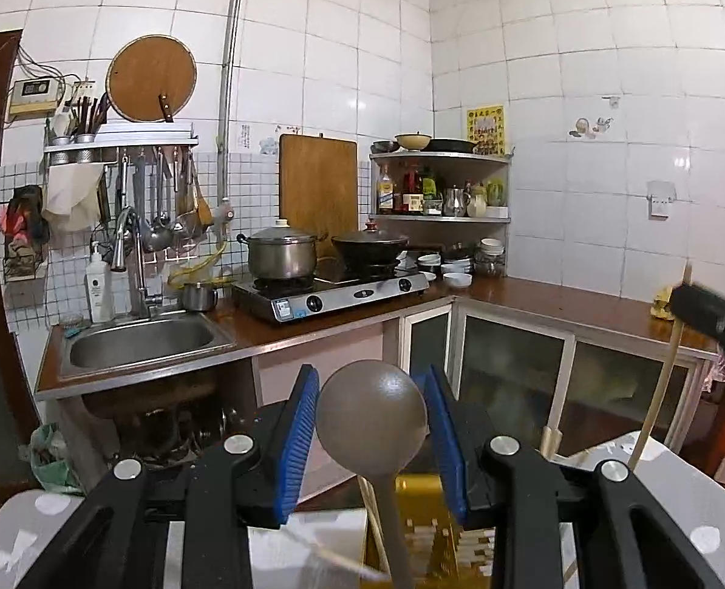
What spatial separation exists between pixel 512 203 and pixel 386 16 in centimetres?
133.0

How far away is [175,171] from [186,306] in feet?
1.675

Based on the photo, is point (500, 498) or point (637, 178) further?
point (637, 178)

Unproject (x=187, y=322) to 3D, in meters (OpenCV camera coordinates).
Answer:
(-0.591, 0.096, 1.169)

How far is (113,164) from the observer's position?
1.036 m

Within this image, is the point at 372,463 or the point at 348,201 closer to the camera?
the point at 372,463

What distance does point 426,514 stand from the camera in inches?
11.22

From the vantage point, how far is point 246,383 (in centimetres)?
104.8

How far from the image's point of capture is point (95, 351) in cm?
87.0

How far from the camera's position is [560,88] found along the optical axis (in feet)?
4.964

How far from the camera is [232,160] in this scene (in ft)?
4.616

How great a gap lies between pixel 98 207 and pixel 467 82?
6.593 ft

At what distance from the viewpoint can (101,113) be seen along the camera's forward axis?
977 mm

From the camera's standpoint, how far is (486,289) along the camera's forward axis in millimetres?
1653

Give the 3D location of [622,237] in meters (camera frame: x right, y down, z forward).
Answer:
(1.222, -0.262, 1.448)

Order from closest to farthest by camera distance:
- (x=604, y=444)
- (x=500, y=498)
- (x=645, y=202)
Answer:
(x=500, y=498) → (x=604, y=444) → (x=645, y=202)

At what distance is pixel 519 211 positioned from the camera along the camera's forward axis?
184.8cm

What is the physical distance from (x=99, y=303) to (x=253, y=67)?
1147 mm

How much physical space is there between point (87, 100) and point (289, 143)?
902 millimetres

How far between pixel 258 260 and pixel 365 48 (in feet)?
4.468

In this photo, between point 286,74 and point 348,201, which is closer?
point 286,74

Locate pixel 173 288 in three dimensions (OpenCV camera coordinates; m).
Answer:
(-0.710, -0.018, 1.289)

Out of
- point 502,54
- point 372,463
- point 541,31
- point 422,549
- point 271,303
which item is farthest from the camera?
point 502,54
